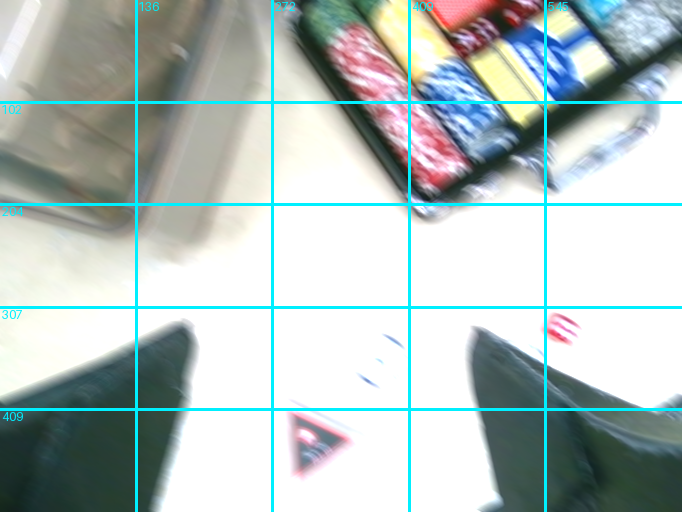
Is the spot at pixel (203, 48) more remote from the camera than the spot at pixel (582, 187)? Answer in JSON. {"result": false}
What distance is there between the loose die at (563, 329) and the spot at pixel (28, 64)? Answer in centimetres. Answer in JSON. {"result_cm": 35.6}
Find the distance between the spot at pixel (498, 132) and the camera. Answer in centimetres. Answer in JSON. {"result_cm": 34.6}
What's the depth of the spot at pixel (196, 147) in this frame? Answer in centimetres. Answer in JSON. {"result_cm": 32.1}
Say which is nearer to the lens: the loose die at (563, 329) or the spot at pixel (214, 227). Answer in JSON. {"result": "loose die at (563, 329)"}
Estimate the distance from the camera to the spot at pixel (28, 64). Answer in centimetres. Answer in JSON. {"result_cm": 19.7}
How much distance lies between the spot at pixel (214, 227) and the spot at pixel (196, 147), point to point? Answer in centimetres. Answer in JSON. {"result_cm": 8.4}
